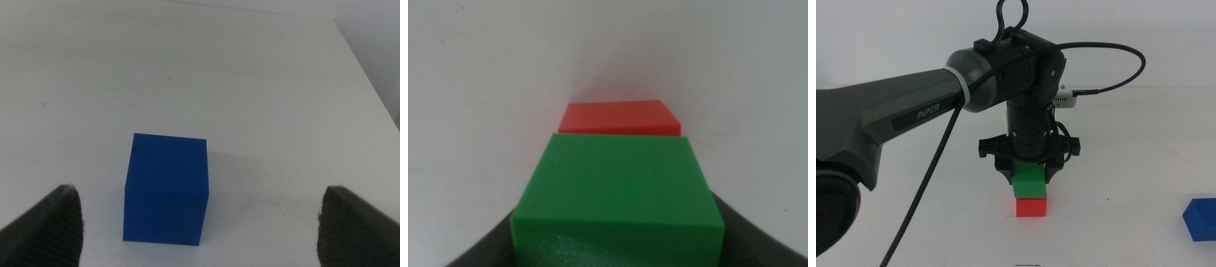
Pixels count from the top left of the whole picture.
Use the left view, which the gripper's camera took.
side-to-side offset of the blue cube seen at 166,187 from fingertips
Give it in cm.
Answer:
Left: 1.4 cm
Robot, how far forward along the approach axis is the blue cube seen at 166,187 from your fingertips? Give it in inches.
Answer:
About 4.2 in
